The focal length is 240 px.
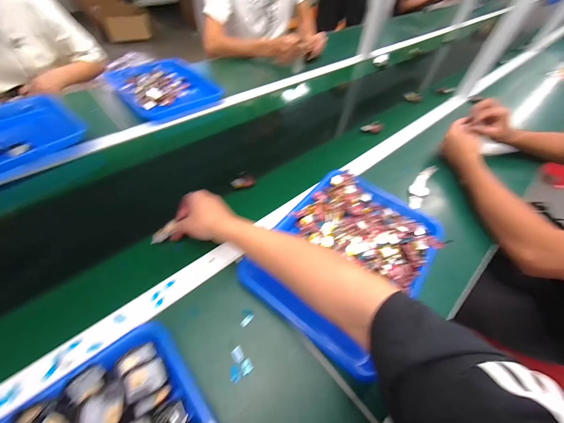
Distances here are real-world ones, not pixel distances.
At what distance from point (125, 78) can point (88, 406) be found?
0.82m

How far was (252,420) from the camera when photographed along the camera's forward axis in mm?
290

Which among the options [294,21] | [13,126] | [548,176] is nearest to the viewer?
[13,126]

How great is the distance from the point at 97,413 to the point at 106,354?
56 mm

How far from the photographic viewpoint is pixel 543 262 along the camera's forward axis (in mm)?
411

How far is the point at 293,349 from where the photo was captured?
34.0 cm

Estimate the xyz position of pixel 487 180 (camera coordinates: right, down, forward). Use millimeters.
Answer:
(428, -65, 506)

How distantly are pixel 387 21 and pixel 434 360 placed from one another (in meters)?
2.43

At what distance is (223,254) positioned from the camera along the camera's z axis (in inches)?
16.54

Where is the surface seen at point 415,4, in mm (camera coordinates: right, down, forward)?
(947, -1462, 1717)

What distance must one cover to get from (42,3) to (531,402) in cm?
128.2

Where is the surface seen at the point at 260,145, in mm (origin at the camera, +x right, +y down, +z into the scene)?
(-98, -298, 1100)

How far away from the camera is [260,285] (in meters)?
0.36

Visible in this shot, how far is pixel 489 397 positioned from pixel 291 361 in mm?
227

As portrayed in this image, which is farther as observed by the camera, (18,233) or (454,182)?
(18,233)

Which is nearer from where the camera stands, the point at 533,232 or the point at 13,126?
the point at 533,232

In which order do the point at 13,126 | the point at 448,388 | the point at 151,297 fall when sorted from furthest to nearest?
the point at 13,126 > the point at 151,297 > the point at 448,388

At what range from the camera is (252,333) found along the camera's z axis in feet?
1.15

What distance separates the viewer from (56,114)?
0.57 meters

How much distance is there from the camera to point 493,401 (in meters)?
0.16

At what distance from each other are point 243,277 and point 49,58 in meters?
0.99

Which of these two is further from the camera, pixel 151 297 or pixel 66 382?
pixel 151 297

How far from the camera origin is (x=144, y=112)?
659mm
